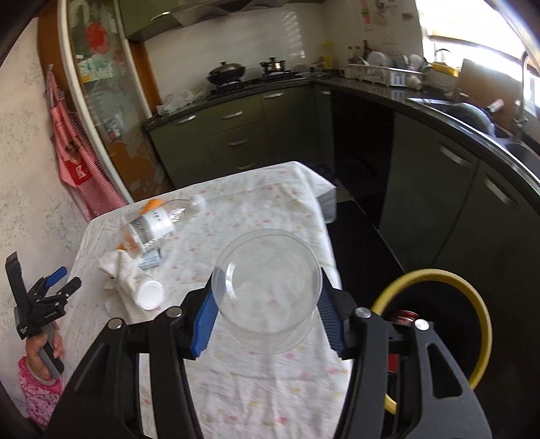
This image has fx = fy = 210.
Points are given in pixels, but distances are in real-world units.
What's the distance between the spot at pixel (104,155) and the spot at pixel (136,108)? I get 615mm.
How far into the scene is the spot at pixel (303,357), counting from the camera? It's roughly 171mm from the lens.
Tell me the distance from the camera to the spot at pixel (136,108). It's about 1092mm away.
